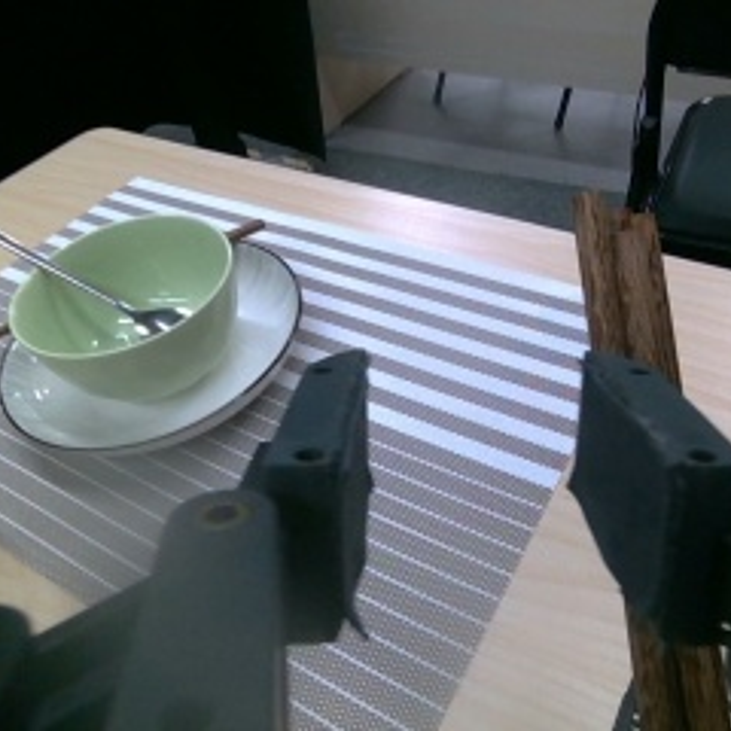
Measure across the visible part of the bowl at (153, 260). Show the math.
Real size ~ 12.3 cm
Opposite edges: (10, 306), (236, 306)
Apparent size = 236 - 10 = 226 px
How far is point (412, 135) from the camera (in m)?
1.93
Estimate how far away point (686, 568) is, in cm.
7.3
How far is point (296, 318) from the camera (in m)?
0.39
